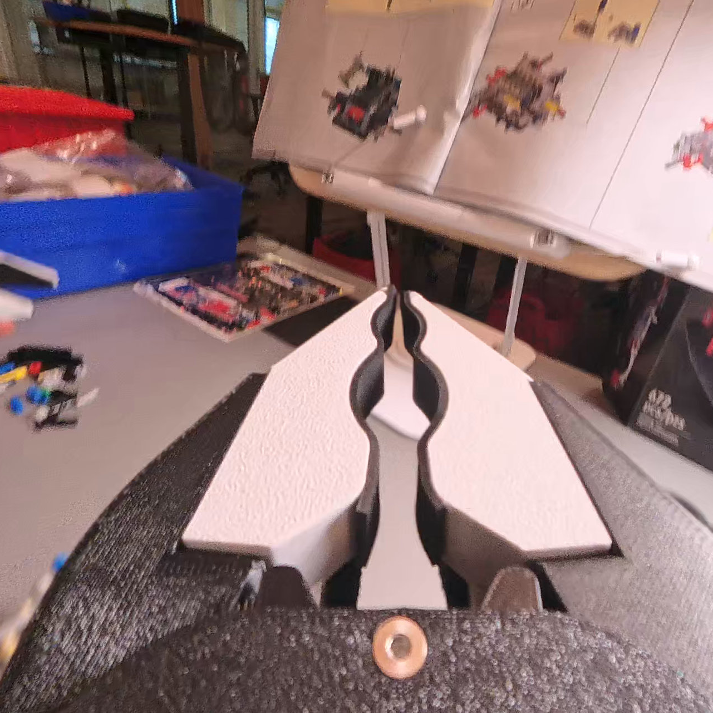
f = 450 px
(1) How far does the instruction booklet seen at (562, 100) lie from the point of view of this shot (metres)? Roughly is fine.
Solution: 0.28 m
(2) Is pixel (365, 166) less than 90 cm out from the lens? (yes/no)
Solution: yes
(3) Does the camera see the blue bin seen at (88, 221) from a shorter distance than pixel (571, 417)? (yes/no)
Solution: no
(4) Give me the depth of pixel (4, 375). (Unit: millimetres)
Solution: 372 mm
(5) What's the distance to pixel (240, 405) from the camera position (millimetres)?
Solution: 91 mm
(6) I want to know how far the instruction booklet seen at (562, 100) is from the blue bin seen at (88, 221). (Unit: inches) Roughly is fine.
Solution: 18 in
